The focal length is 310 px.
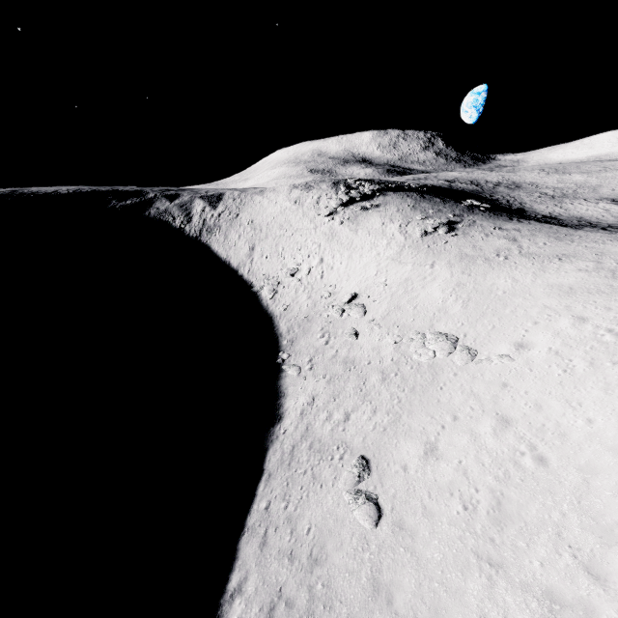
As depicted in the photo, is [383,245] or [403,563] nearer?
[403,563]

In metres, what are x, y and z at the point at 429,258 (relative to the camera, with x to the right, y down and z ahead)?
(11.64, -4.91, 29.92)

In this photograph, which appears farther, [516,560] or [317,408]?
[317,408]

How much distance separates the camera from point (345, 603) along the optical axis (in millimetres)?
8945

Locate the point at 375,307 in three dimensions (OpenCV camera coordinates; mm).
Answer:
(5793, -127, 27062)

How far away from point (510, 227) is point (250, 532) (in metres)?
34.5

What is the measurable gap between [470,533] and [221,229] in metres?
41.9

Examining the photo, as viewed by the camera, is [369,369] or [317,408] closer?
[317,408]

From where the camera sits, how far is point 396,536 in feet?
33.9

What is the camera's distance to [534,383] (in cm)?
1412

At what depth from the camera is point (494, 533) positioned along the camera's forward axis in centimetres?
938

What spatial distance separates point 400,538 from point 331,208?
36705mm

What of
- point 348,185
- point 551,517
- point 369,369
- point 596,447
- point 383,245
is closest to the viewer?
point 551,517

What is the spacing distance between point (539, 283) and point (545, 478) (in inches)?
613

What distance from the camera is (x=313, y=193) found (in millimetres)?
44250

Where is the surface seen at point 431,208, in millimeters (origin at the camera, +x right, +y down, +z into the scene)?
(14935, -12338, 37781)

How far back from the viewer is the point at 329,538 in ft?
35.9

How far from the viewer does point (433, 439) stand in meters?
13.8

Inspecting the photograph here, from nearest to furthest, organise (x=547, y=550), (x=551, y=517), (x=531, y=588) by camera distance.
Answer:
(x=531, y=588), (x=547, y=550), (x=551, y=517)

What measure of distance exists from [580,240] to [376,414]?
23.8 meters

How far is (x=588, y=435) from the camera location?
10.9 metres

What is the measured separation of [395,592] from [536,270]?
22.8 m

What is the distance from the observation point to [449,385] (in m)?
16.4
